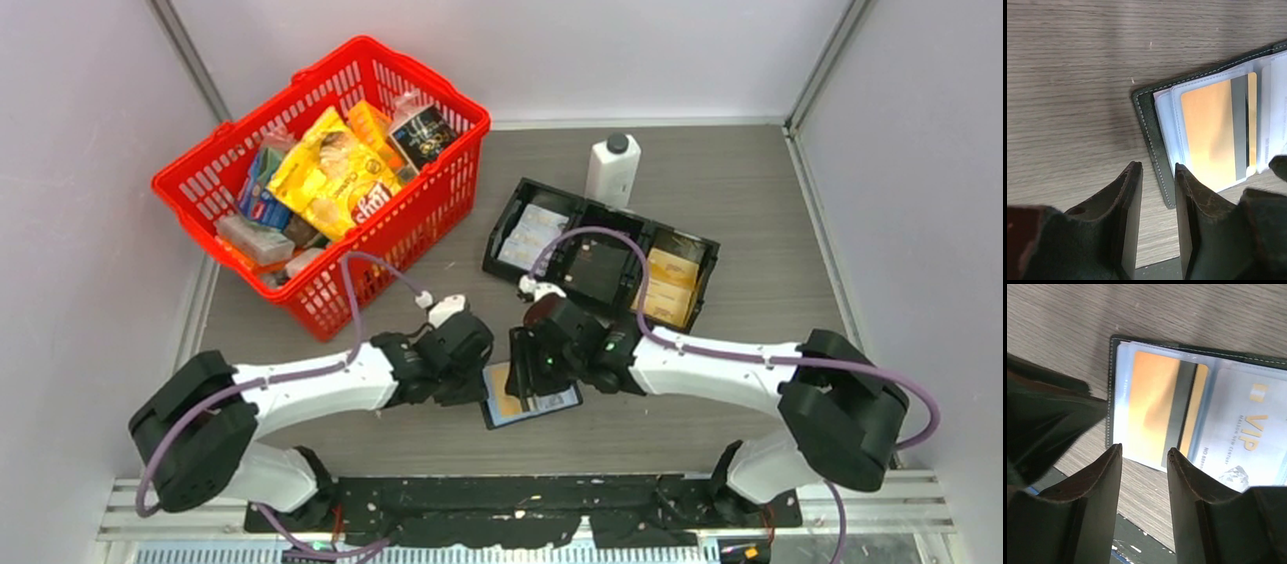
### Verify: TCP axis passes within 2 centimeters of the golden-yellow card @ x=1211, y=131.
no

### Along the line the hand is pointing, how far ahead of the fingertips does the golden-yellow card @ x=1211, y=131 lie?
Around 2.5 centimeters forward.

